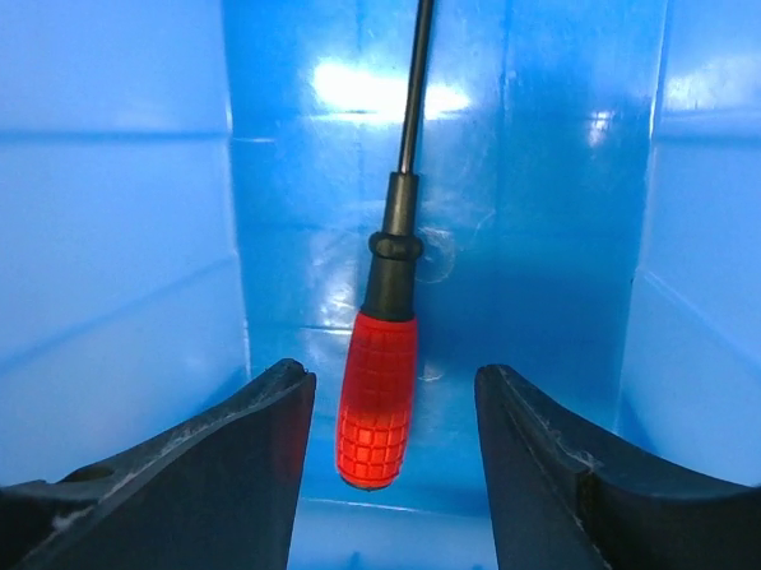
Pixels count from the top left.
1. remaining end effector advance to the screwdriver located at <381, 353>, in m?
0.012 metres.
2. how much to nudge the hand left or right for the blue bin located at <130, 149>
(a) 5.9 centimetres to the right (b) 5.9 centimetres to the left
(b) 5.9 centimetres to the left
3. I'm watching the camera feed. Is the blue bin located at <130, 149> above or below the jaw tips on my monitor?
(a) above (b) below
(a) above
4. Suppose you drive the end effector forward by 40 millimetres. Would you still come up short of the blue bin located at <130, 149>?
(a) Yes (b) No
(b) No
